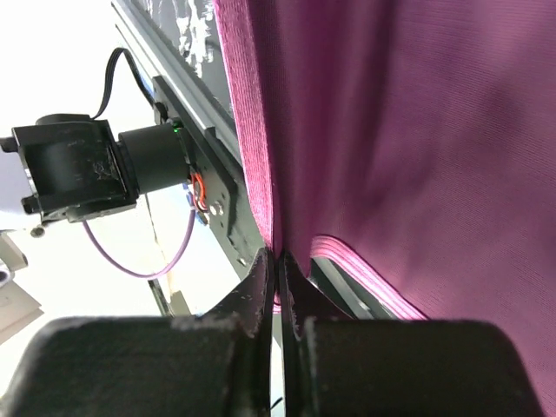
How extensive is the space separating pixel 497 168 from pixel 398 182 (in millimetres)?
41

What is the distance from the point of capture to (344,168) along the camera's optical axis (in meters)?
0.160

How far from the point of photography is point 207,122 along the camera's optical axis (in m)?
0.313

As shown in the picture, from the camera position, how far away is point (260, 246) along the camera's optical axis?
0.281m

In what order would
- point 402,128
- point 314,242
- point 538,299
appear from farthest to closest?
1. point 314,242
2. point 402,128
3. point 538,299

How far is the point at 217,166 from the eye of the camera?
0.300 metres

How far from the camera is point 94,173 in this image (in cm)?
28.3

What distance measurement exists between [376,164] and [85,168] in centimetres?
24.2

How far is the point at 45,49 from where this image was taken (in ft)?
1.665

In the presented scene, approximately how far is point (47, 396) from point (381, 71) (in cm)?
13.4

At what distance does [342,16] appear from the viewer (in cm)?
12.3

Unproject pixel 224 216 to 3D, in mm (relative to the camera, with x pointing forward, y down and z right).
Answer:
(319, 4, -53)

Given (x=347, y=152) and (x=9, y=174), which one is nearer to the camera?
(x=347, y=152)

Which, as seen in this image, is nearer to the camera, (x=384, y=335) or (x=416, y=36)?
(x=384, y=335)

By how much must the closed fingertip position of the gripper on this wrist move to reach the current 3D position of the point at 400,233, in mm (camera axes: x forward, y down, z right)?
(4, -10, 56)

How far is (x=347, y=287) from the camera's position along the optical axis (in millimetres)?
204

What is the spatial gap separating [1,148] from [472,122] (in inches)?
11.86

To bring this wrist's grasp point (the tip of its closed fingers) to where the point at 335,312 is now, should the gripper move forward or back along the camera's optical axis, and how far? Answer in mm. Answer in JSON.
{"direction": "back", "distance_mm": 67}

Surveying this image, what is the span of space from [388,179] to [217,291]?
1.218 feet

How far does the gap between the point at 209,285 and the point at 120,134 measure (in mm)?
264

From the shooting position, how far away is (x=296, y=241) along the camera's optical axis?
151 mm

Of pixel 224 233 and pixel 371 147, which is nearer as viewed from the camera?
pixel 371 147

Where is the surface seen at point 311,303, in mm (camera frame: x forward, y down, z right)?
(86, 23, 8)

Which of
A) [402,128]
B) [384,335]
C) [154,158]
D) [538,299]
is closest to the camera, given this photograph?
[384,335]

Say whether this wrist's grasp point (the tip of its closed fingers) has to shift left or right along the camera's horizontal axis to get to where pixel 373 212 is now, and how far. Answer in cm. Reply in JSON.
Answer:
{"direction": "right", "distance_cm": 4.6}

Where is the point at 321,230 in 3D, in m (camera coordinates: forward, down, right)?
(0.178, 0.010, 0.021)

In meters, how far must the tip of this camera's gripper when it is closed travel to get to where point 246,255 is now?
0.167
